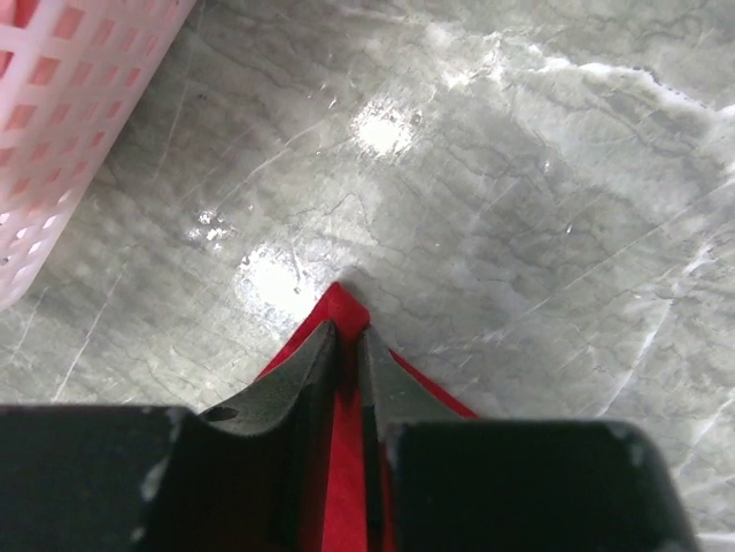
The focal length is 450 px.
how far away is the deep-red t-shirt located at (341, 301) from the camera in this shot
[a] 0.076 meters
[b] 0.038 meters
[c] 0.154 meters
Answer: [c]
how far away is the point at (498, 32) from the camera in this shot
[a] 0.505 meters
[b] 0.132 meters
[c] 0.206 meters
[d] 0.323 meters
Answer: [b]
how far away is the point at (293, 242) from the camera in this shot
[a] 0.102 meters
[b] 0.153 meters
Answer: [b]
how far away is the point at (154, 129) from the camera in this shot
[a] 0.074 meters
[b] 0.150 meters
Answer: [b]
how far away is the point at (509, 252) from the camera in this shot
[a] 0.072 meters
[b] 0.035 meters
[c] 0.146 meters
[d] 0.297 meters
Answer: [c]
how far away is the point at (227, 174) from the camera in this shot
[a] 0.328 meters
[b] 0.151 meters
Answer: [b]
